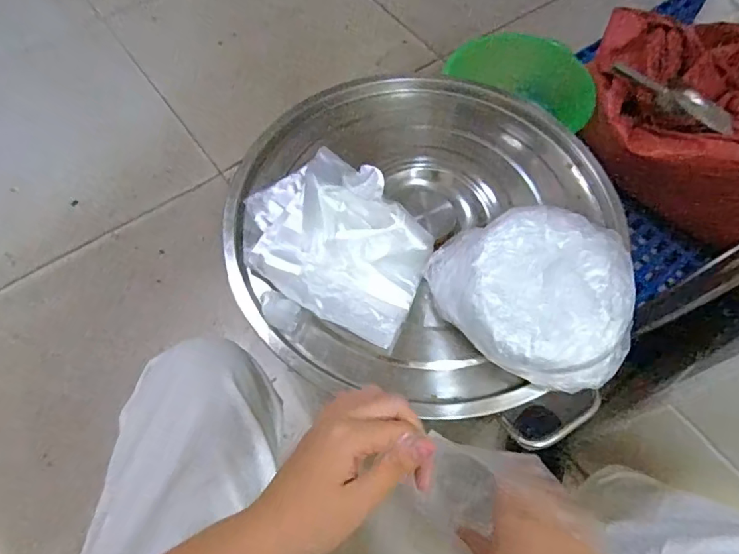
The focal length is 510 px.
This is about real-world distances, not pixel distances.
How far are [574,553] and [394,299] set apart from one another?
0.254 meters

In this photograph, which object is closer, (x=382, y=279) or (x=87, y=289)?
(x=382, y=279)

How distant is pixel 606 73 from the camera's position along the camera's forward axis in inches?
36.56

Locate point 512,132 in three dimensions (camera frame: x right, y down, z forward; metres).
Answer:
(0.173, -0.174, 0.618)

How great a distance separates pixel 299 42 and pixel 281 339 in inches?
42.07

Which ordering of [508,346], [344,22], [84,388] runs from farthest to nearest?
1. [344,22]
2. [84,388]
3. [508,346]

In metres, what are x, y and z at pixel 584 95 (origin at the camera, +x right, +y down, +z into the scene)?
(0.389, -0.328, 0.926)

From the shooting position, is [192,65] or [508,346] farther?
[192,65]

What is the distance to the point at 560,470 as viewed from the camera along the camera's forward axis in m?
0.774

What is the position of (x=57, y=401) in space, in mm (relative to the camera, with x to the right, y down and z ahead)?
(-521, 208, 855)

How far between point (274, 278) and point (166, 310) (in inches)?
21.28

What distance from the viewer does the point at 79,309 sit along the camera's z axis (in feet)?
3.026

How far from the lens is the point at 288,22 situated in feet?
4.331

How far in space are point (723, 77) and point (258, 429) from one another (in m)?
1.077

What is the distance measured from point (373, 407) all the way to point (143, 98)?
3.562 ft

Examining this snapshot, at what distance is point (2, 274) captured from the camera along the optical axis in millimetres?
998

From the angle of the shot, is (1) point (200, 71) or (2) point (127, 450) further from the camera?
(1) point (200, 71)

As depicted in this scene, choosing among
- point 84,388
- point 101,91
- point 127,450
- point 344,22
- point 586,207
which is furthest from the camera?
point 344,22

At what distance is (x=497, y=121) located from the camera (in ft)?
2.041

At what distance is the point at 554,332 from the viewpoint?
1.284 ft

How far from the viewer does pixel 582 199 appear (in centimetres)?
57.7

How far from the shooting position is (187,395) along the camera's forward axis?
48.0 cm

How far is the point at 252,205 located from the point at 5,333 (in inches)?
25.25
